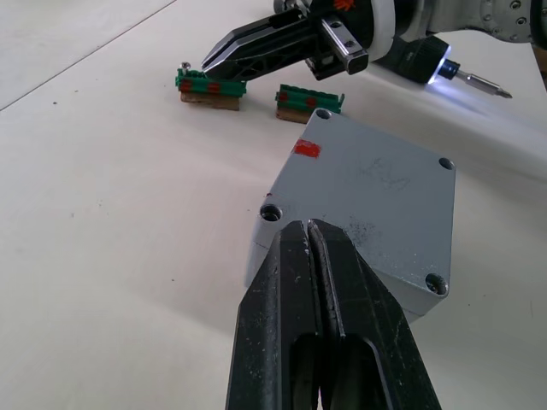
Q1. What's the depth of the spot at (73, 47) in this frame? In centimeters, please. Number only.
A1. 27

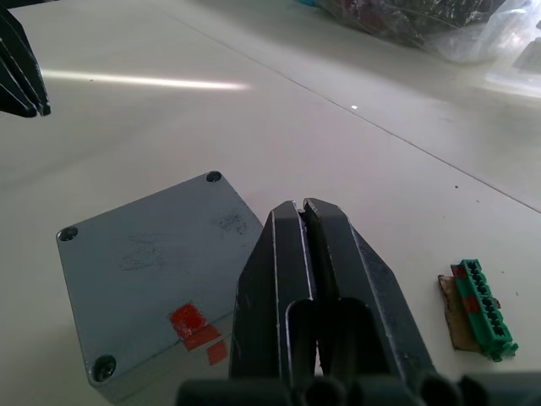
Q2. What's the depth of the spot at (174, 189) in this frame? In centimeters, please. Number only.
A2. 15

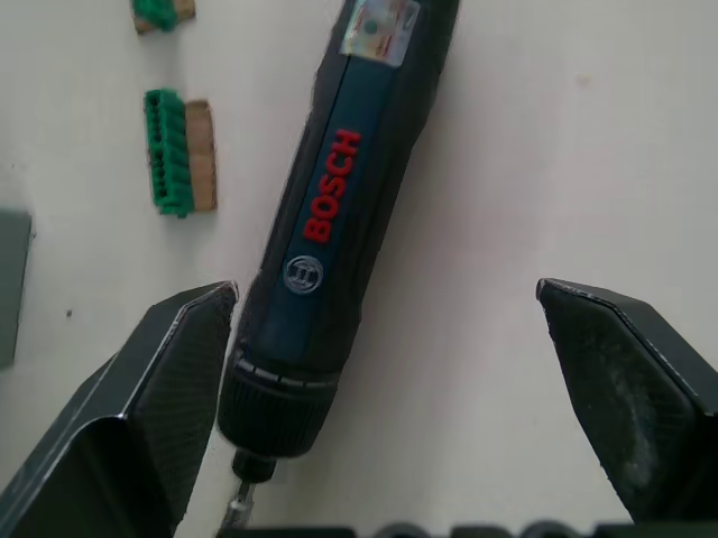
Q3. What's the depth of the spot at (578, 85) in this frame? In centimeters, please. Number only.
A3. 14

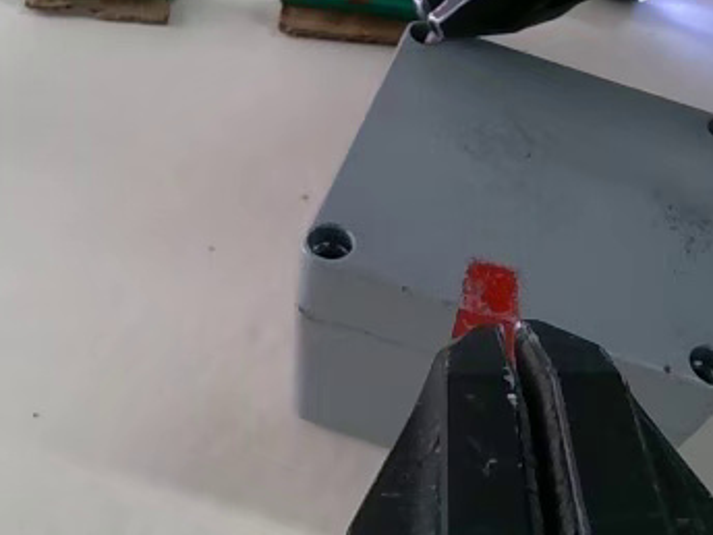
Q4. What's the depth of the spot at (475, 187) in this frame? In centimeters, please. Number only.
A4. 15

